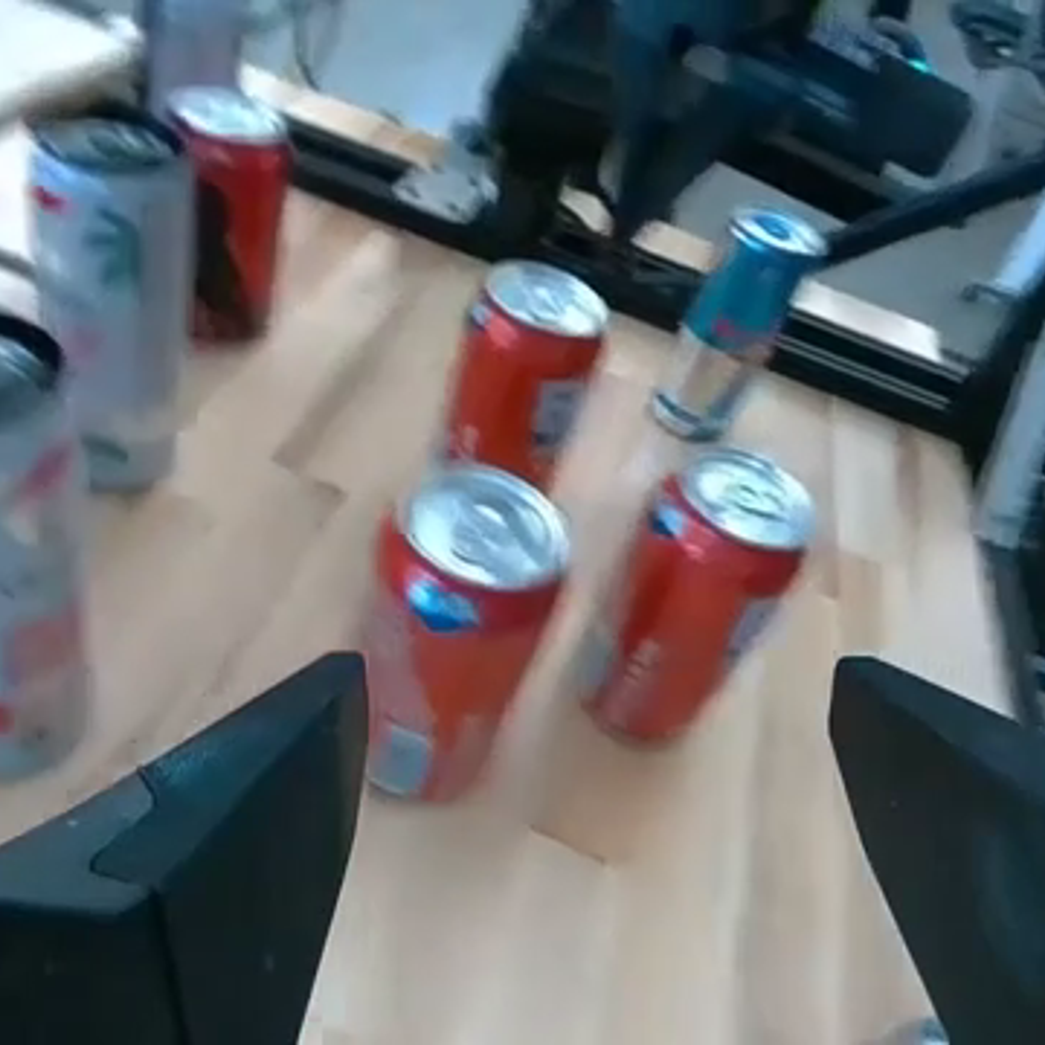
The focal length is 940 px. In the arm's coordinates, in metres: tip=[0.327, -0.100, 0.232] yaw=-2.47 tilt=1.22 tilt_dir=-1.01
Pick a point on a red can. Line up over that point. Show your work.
Red can: pixel (724, 535)
Spot straight below the gripper: below the image
Error right in the image ~ 0.101 m
Error up in the image ~ 0.182 m
Image right, in the arm's axes = (cos(yaw), sin(yaw)) = (cos(-2.47), sin(-2.47)) = (-0.783, -0.622)
Image up, in the arm's axes = (-sin(yaw), cos(yaw)) = (0.622, -0.783)
Move = error right * image right + error up * image up = 0.101 * (-0.783, -0.622) + 0.182 * (0.622, -0.783) = (0.034, -0.205) m
New position = tip + move = (0.327, -0.100) + (0.034, -0.205) = (0.361, -0.305) m
Length of the move = sqrt(0.034**2 + (-0.205)**2) = 0.208 m
Lined up before moving (within 0.02 m)? 0.208 >= 0.02, so no
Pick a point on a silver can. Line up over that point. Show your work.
Silver can: pixel (111, 172)
Spot straight below the gripper: below the image
Error right in the image ~ -0.137 m
Error up in the image ~ 0.262 m
Image right, in the arm's axes = (cos(yaw), sin(yaw)) = (cos(-2.47), sin(-2.47)) = (-0.783, -0.622)
Image up, in the arm's axes = (-sin(yaw), cos(yaw)) = (0.622, -0.783)
Move = error right * image right + error up * image up = -0.137 * (-0.783, -0.622) + 0.262 * (0.622, -0.783) = (0.270, -0.120) m
New position = tip + move = (0.327, -0.100) + (0.270, -0.120) = (0.597, -0.220) m
Length of the move = sqrt(0.270**2 + (-0.120)**2) = 0.295 m
Lined up before moving (within 0.02 m)? 0.295 >= 0.02, so no
